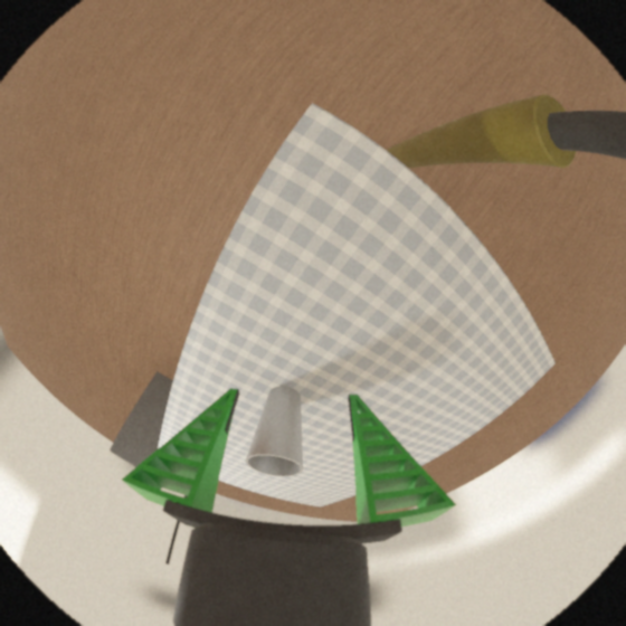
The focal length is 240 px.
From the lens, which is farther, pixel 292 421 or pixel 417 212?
pixel 292 421

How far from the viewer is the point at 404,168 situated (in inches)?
7.13

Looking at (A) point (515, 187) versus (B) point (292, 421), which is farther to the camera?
(A) point (515, 187)

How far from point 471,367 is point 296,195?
12.87 inches

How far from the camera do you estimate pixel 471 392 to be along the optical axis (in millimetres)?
329

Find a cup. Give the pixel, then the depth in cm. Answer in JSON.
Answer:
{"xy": [278, 435], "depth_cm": 24.7}

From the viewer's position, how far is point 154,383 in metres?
1.493

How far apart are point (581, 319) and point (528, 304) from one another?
981mm

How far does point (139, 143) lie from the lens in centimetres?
79.1

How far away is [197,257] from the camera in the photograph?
3.682 ft

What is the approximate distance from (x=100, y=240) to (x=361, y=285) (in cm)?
166.7

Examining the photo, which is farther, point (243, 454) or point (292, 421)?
point (243, 454)

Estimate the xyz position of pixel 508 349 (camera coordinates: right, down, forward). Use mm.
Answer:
(298, 55, 282)

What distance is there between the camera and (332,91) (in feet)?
2.330

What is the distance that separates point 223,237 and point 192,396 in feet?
2.970

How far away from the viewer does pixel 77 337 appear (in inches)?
58.82

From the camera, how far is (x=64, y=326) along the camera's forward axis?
1.450 metres

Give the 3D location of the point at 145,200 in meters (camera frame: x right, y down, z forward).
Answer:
(-0.874, -0.588, 0.956)
